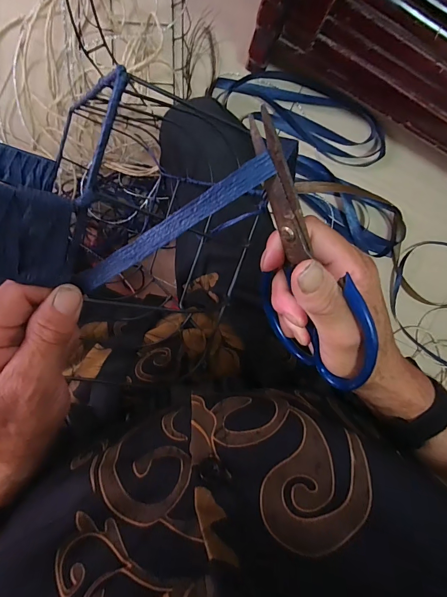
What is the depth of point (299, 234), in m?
0.197
